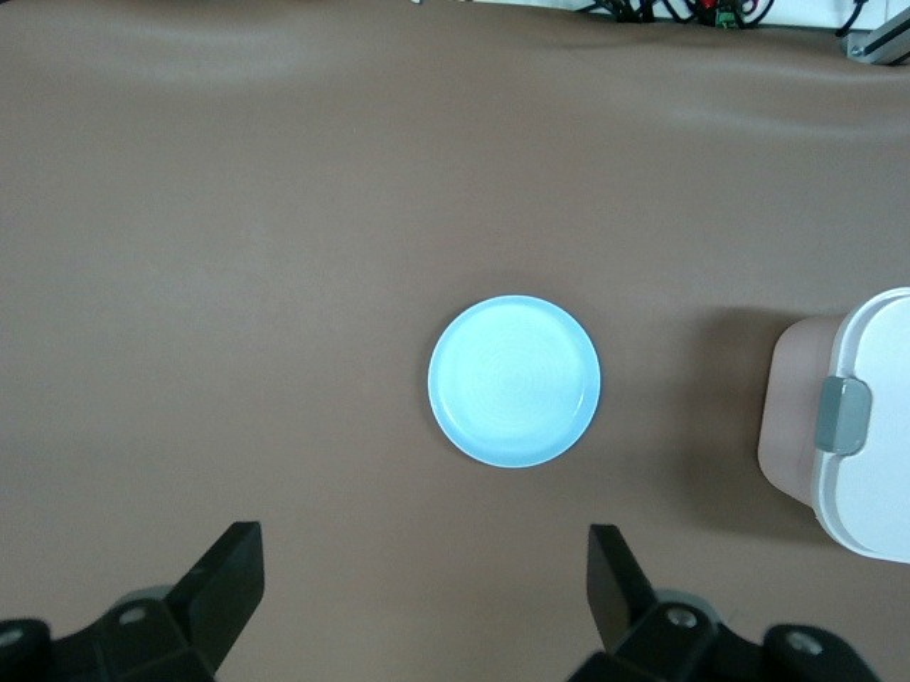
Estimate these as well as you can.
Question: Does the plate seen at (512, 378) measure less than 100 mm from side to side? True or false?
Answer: false

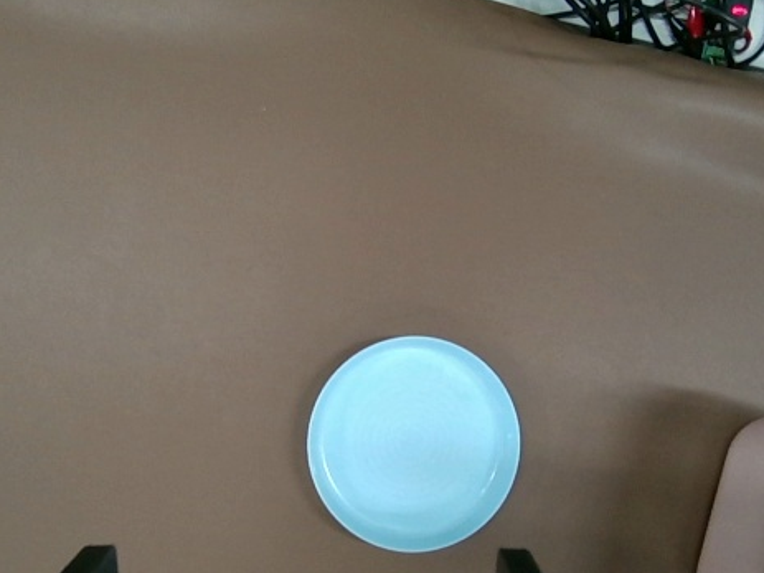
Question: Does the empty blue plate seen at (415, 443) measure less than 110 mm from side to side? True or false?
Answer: false

